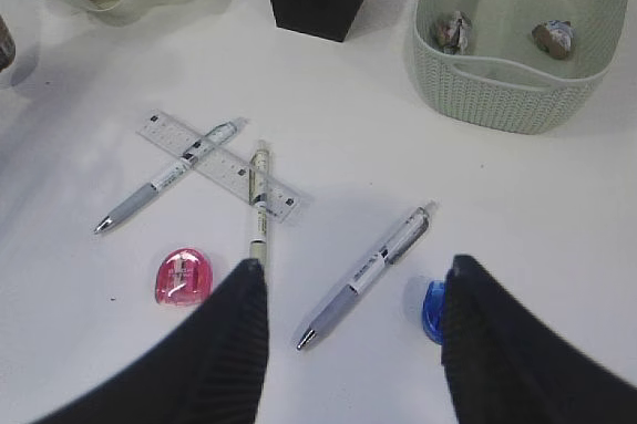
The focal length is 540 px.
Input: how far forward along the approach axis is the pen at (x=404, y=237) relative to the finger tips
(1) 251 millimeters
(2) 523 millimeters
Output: 1
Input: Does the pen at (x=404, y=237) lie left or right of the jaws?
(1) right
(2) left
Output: 1
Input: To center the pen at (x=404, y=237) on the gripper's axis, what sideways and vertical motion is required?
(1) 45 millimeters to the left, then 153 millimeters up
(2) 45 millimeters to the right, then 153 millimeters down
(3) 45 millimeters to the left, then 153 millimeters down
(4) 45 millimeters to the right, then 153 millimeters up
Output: 2
